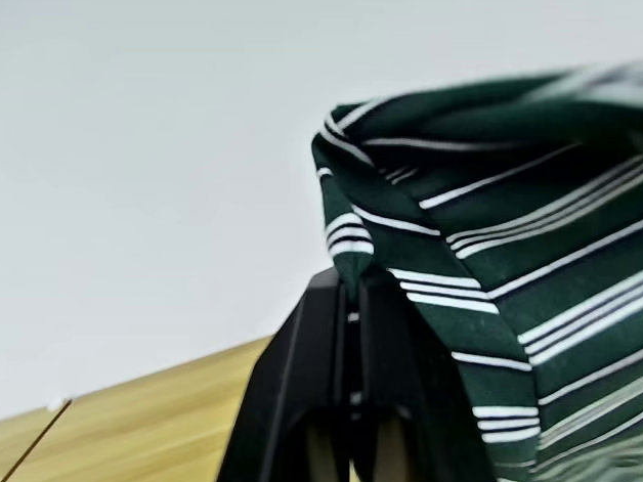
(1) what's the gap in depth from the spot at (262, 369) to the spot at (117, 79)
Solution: 39.0cm
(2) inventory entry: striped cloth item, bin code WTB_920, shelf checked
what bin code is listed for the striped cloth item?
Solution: WTB_920
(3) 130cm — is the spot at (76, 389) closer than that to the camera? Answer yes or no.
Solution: yes
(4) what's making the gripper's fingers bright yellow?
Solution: the gripper's fingers aren't yellow, they're black.
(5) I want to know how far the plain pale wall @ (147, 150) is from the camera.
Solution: 48.2cm
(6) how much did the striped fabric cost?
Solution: i can't tell the price of the fabric from a photo.
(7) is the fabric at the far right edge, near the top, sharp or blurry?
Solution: it's blurry
